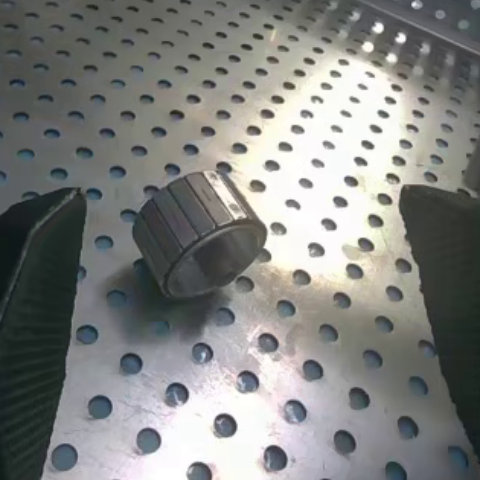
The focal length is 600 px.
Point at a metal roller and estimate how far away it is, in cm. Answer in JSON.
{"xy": [198, 233], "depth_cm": 16.1}
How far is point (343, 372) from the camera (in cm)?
17.4
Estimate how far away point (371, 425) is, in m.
0.163
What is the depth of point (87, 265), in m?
0.183
